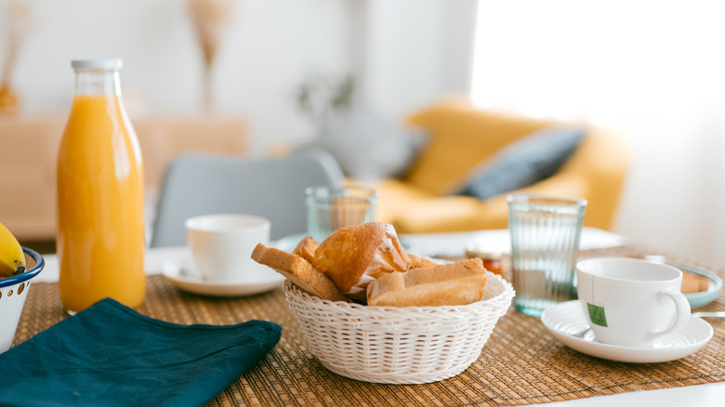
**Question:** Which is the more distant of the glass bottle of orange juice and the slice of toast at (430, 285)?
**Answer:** glass bottle of orange juice

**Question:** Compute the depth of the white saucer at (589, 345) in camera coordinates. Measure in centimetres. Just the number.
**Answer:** 99.0

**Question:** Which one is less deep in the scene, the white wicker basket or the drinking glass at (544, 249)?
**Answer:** white wicker basket

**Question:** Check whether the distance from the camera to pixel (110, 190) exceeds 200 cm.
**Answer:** No

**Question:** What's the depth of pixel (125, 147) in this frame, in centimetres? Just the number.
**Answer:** 112.5

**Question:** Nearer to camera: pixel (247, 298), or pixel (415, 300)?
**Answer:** pixel (415, 300)

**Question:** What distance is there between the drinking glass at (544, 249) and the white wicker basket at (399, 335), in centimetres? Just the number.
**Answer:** 29.5

